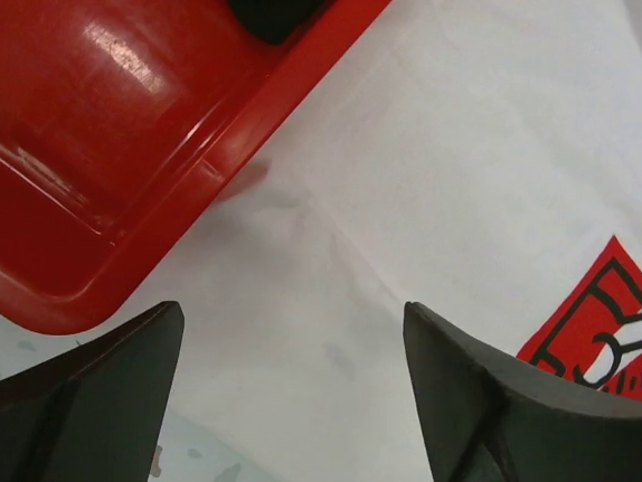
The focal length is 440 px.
Operator: Give the depth of the point at (528, 18) relative to the camera. Use cm.
Robot: 25.5 cm
Operator: distance from camera to the point at (507, 52)? Use cm.
Robot: 25.4 cm
Operator: How far away from the viewer does the point at (460, 478) sit? Use cm.
Robot: 9.7 cm
